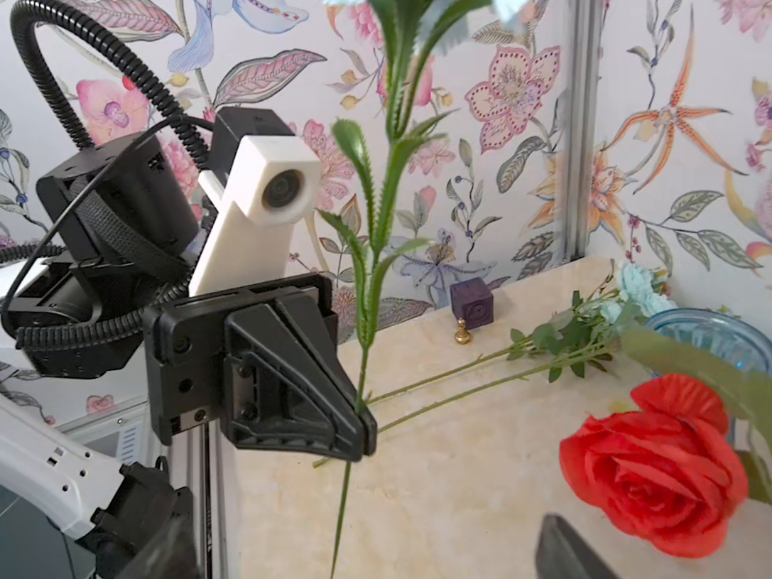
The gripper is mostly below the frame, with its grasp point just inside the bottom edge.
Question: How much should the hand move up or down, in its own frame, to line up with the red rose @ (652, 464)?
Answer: 93 mm down

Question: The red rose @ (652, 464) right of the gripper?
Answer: Yes

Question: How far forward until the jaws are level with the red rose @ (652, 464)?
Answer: About 111 mm

